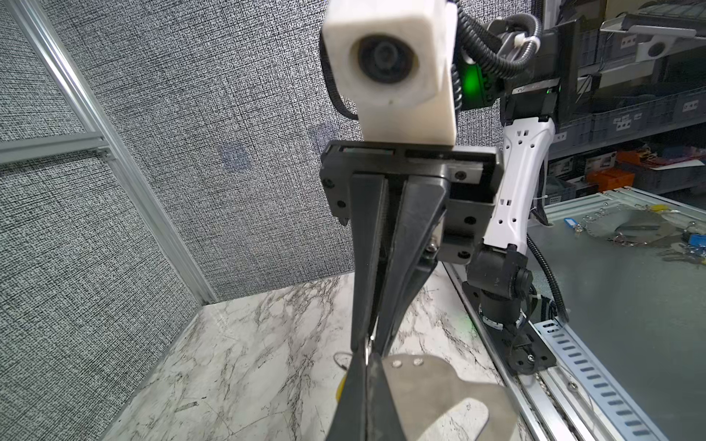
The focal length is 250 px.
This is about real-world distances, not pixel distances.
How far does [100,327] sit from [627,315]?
998mm

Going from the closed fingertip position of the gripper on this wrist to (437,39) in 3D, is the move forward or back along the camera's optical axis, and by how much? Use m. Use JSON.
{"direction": "back", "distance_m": 0.026}

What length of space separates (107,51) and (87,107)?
0.125m

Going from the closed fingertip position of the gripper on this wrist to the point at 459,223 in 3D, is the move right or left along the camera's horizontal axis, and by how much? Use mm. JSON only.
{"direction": "right", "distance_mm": 58}

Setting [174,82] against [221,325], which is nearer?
[174,82]

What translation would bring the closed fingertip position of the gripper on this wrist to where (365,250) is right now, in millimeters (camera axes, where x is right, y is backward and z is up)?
(2, -21, 40)

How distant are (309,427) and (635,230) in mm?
795

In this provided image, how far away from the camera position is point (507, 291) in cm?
37.2

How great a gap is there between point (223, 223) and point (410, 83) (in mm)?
749

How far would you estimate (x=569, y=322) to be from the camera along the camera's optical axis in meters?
0.418

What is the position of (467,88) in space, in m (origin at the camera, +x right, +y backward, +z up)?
(0.088, -0.208, 0.109)

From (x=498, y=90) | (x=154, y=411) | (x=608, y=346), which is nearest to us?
(x=498, y=90)

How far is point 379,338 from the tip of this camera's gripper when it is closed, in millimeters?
13

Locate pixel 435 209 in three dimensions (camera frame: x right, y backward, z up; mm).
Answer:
(34, -115, 7)

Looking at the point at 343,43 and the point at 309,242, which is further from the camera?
the point at 309,242

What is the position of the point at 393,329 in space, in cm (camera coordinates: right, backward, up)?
(1.4, -11.2, -4.3)

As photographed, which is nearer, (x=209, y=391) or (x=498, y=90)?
(x=498, y=90)

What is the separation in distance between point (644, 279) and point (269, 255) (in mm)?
851

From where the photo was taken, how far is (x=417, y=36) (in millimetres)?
65

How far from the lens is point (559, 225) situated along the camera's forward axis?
64.5cm

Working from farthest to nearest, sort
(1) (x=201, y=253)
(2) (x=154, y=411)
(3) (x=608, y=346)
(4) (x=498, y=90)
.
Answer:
(1) (x=201, y=253)
(2) (x=154, y=411)
(3) (x=608, y=346)
(4) (x=498, y=90)

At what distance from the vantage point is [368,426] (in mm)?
62

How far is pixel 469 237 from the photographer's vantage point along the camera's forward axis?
0.154 m

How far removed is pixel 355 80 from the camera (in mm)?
82

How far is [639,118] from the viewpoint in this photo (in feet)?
5.589

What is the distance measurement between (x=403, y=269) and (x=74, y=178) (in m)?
0.768

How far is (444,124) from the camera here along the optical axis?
12.1 cm
